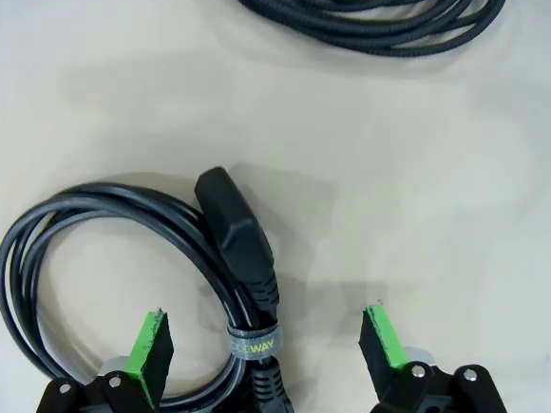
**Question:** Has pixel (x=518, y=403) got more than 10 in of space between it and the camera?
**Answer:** No

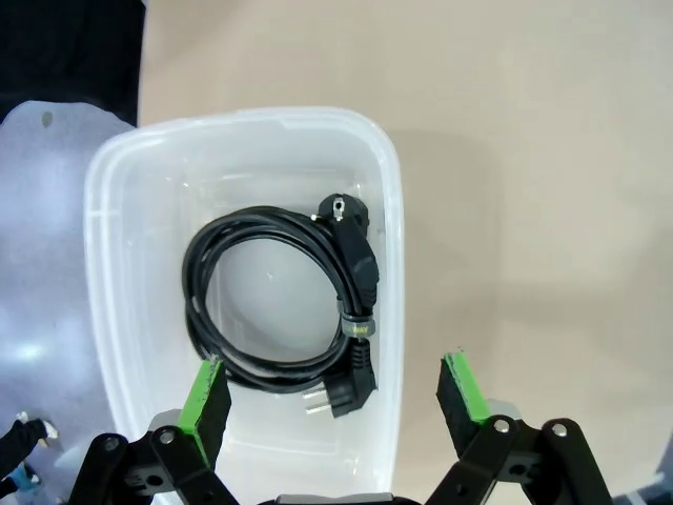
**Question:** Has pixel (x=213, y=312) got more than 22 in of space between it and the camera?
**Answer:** No

